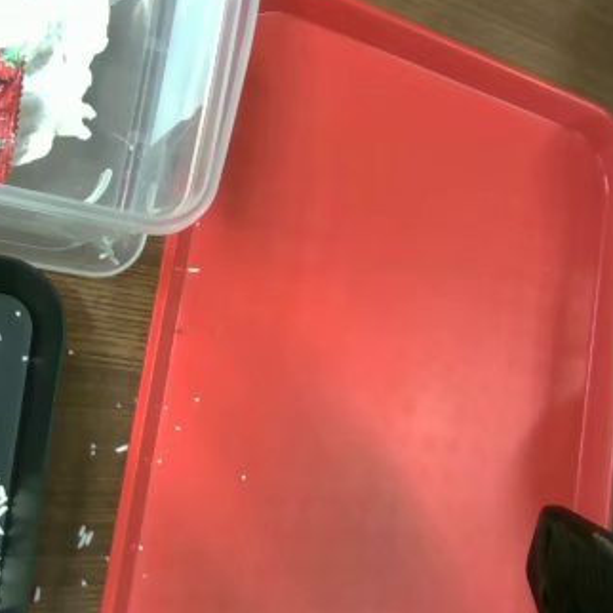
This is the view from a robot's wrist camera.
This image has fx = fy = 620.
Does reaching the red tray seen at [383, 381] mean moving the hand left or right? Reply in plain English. To line up with the red tray seen at [383, 381], the gripper must shift right.
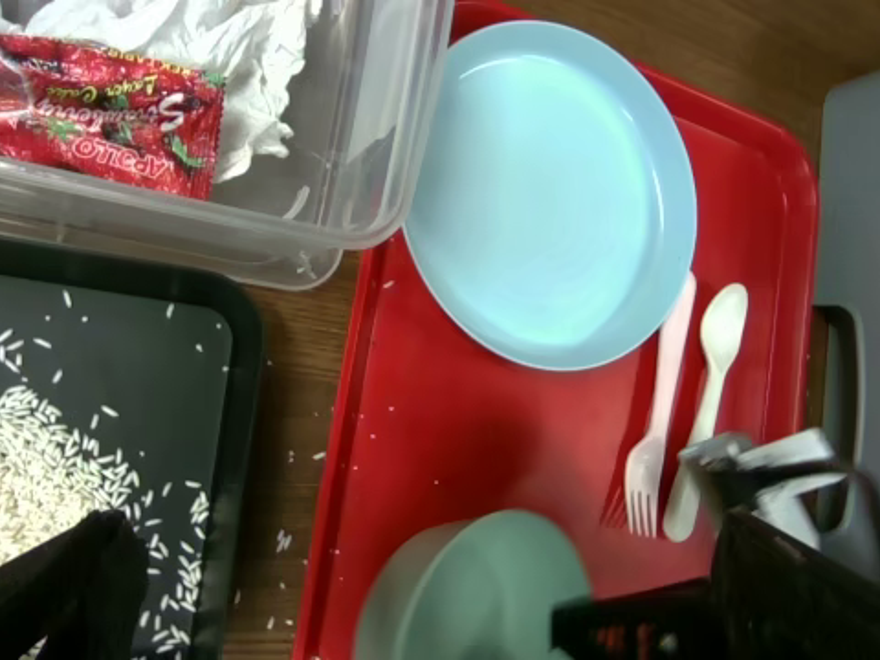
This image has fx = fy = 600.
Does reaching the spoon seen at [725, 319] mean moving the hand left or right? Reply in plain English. To line up with the spoon seen at [725, 319], the gripper must shift right.
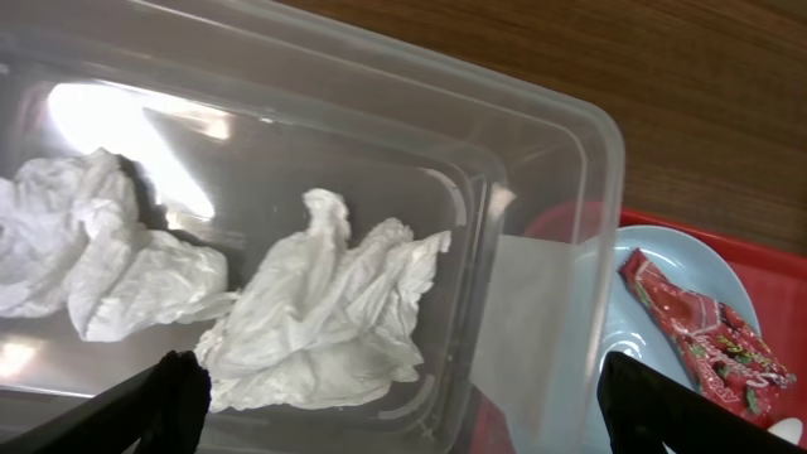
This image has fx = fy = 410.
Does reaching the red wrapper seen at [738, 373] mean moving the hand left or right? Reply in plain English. To line up with the red wrapper seen at [738, 373], the gripper must shift right.
